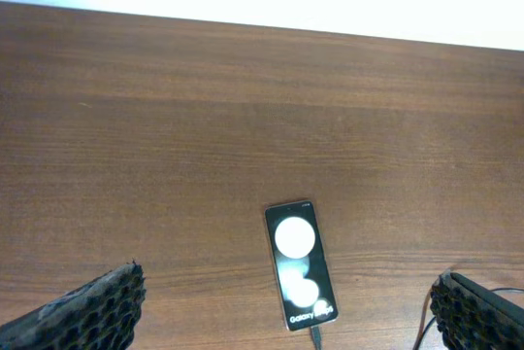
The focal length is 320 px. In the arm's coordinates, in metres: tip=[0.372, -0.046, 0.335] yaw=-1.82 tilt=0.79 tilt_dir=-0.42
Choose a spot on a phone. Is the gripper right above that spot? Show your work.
Phone: at (307, 292)
Going straight down, the gripper lands at: (249, 280)
Error right in the image ~ 0.077 m
Error up in the image ~ -0.014 m
Image right, in the arm's axes = (cos(yaw), sin(yaw)) = (cos(-1.82), sin(-1.82)) = (-0.247, -0.969)
Image up, in the arm's axes = (-sin(yaw), cos(yaw)) = (0.969, -0.247)
Move = error right * image right + error up * image up = 0.077 * (-0.247, -0.969) + (-0.014) * (0.969, -0.247) = (-0.033, -0.071) m
Goal = tip + move = (0.372, -0.046) + (-0.033, -0.071) = (0.339, -0.117) m
Distance to move = sqrt((-0.033)**2 + (-0.071)**2) = 0.078 m
Lined up (within 0.02 m)? 0.078 >= 0.02, so no
